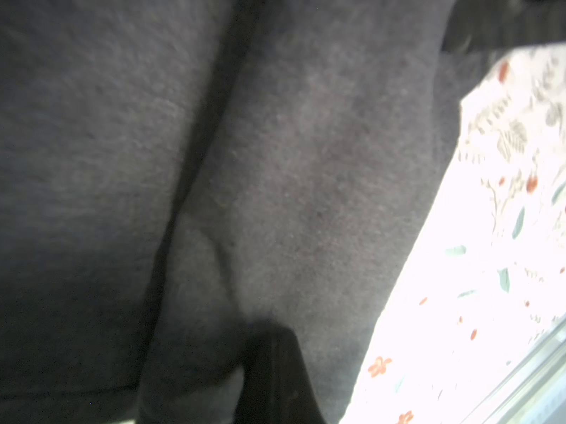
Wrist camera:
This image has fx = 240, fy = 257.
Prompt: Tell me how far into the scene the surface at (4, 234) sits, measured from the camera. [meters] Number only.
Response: 0.060

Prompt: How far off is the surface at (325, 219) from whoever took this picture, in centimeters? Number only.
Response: 8.0

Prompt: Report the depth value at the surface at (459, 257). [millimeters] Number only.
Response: 159

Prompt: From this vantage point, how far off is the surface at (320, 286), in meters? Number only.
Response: 0.088

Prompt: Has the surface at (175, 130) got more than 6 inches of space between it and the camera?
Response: No

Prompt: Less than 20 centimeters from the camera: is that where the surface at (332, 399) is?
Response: Yes

